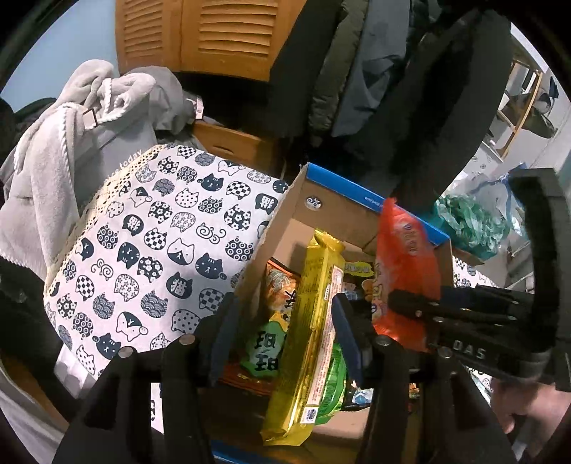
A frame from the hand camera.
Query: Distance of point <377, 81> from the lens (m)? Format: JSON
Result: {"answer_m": 0.383}
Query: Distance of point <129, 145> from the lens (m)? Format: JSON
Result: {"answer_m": 0.294}
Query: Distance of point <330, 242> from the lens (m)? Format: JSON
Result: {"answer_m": 0.226}
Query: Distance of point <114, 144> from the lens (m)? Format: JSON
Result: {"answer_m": 0.263}
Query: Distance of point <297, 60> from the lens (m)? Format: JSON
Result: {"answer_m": 0.363}
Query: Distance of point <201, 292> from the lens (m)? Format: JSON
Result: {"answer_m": 0.267}
